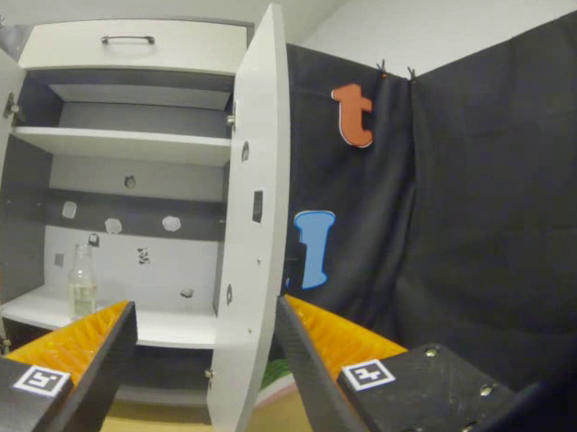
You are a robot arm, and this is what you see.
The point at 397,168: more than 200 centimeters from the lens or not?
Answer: no
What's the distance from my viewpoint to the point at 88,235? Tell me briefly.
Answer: Seen from the camera, the point at 88,235 lies at a depth of 67.3 centimeters.
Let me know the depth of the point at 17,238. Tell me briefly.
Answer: Along the camera's viewing axis, the point at 17,238 is 44.9 centimeters out.
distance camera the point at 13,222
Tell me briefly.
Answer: From the viewpoint of this photo, the point at 13,222 is 42.3 centimeters away.
